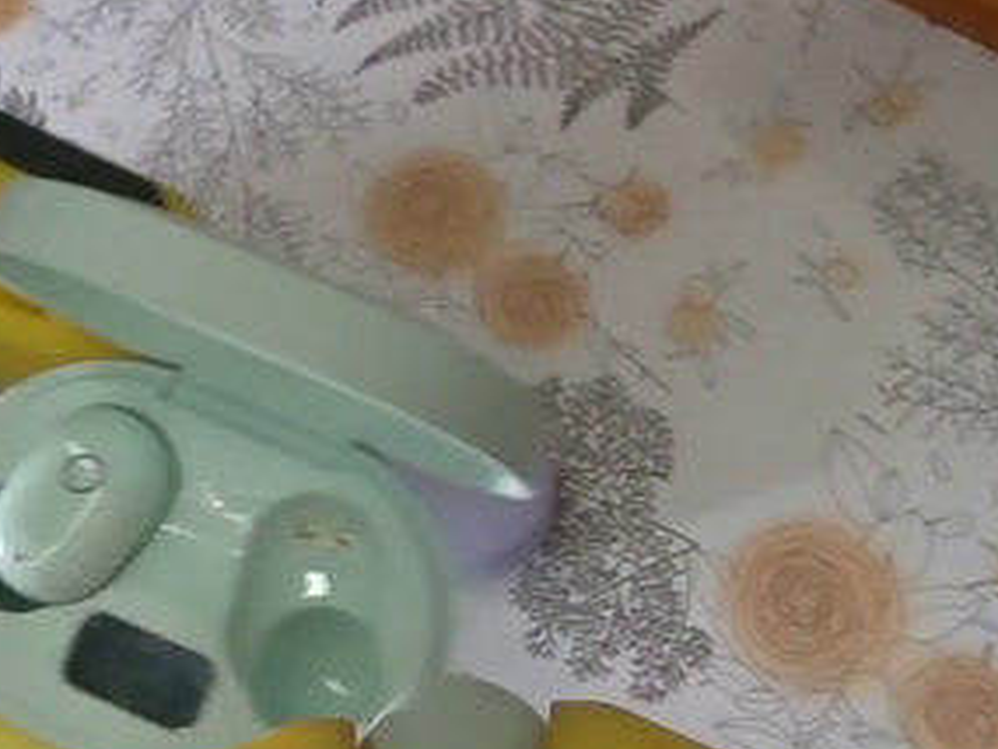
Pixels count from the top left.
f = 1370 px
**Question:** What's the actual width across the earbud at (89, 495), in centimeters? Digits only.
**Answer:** 1.5

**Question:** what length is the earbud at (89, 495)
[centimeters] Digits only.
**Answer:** 2.2

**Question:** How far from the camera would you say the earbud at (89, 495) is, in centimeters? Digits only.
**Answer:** 14.0

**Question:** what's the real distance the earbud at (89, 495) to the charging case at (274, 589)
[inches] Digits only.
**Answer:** 0.9

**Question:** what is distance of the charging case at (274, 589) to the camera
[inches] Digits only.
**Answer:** 5.7

